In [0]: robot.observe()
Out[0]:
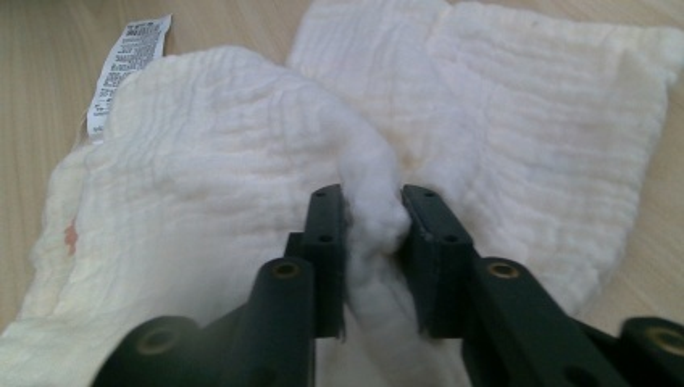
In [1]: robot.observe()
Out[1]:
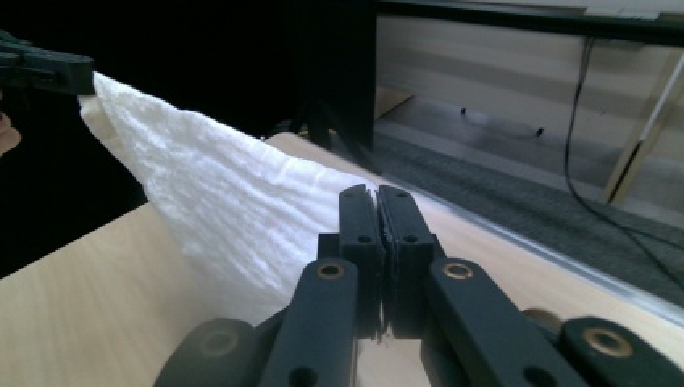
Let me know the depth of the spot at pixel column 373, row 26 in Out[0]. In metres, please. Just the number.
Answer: 0.160
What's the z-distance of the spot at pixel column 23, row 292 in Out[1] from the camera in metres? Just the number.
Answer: 0.462
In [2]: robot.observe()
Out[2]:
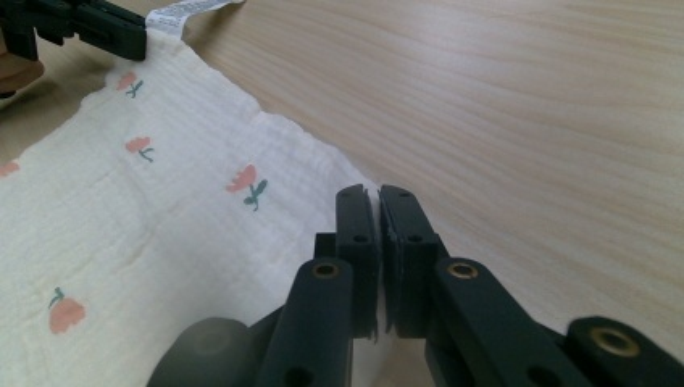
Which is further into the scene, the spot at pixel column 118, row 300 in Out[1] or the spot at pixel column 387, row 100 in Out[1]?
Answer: spot at pixel column 387, row 100 in Out[1]
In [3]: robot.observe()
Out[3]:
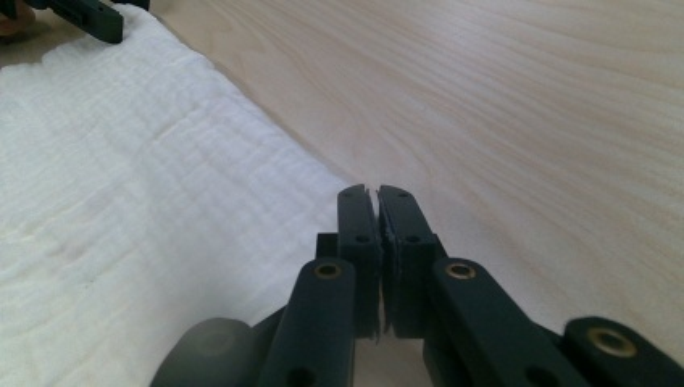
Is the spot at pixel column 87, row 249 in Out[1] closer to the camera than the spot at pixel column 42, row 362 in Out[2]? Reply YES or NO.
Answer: NO
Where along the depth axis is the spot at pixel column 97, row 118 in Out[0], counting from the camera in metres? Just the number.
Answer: 0.172
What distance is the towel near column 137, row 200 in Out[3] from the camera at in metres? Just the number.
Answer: 0.159
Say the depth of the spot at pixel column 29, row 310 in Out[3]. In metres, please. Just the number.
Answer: 0.140
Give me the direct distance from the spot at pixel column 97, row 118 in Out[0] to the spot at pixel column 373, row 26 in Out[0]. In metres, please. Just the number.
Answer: 0.141
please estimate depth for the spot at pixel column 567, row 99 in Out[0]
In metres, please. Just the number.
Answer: 0.108
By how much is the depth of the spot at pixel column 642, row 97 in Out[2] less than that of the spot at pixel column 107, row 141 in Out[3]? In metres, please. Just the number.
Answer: 0.043
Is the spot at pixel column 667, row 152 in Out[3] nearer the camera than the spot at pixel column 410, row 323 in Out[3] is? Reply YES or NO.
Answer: NO
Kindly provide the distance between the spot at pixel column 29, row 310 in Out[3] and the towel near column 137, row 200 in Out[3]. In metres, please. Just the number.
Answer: 0.058
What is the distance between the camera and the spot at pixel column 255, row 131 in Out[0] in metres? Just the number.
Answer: 0.119
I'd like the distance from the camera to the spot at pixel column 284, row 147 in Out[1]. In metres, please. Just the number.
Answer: 0.685
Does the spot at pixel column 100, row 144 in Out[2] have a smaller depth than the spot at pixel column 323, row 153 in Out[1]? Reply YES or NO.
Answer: YES
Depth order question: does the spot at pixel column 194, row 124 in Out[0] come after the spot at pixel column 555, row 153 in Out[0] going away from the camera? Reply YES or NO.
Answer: YES
